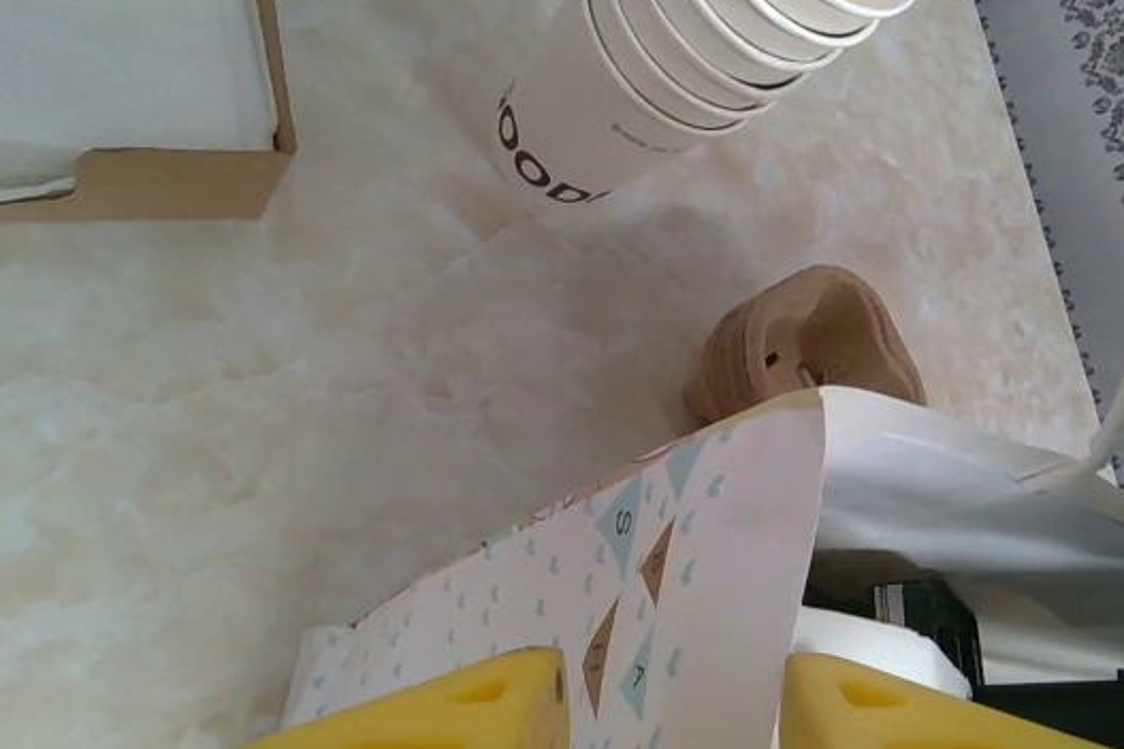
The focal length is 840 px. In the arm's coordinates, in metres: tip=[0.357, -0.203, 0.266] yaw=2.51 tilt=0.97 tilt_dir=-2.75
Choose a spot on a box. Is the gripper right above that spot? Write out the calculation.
Box: at (139, 71)
Spot straight below the gripper: (229, 668)
Offset right in the picture ≈ -0.064 m
Offset up in the picture ≈ 0.180 m
Picture right, in the arm's axes = (cos(yaw), sin(yaw)) = (cos(2.51), sin(2.51)) = (-0.807, 0.590)
Picture up, in the arm's axes = (-sin(yaw), cos(yaw)) = (-0.590, -0.807)
Move = offset right * picture right + offset up * picture up = -0.064 * (-0.807, 0.590) + 0.180 * (-0.590, -0.807) = (-0.055, -0.183) m
Target = tip + move = (0.357, -0.203) + (-0.055, -0.183) = (0.302, -0.386) m
Distance to move = sqrt((-0.055)^2 + (-0.183)^2) = 0.191 m
Lined up (within 0.02 m)? 0.191 >= 0.02, so no
